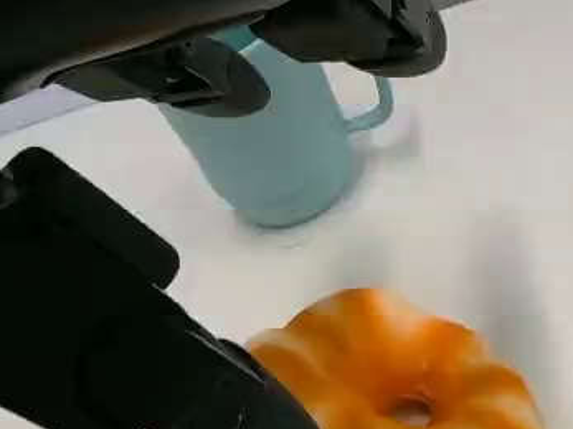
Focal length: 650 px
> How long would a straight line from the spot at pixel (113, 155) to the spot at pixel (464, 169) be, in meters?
0.251
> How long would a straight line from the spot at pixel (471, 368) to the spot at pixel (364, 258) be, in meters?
0.094
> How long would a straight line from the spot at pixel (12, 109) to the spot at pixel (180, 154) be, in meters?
0.218
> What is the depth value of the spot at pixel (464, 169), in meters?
0.308
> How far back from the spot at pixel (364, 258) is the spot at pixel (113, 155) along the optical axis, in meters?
0.160
